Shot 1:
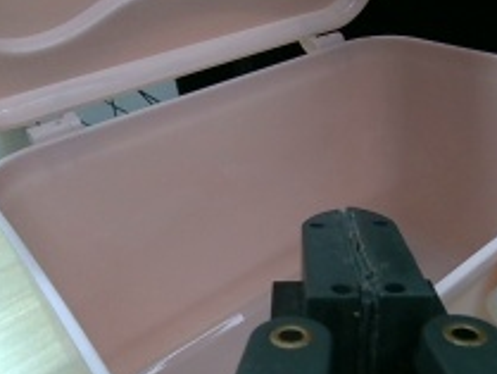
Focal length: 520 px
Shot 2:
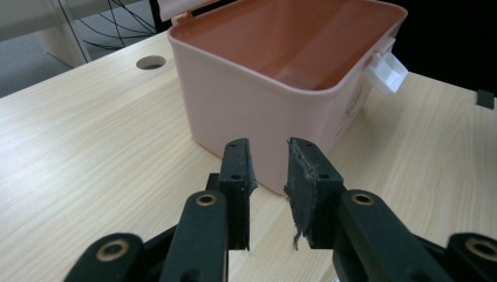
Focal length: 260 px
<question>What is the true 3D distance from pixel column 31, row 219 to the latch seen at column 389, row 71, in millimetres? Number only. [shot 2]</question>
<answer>346</answer>
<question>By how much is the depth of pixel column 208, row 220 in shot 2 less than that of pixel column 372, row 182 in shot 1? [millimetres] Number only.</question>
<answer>255</answer>
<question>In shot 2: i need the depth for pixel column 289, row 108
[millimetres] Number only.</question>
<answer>173</answer>
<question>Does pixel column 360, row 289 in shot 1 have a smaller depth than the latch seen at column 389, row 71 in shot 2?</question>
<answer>Yes.</answer>
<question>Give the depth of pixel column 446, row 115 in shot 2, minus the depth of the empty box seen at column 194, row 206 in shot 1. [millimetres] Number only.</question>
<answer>105</answer>
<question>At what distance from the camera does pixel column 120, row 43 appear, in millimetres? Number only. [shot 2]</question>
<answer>1787</answer>
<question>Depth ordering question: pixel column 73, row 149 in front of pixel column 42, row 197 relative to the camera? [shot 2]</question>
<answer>No.</answer>
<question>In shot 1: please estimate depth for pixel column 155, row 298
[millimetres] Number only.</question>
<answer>256</answer>
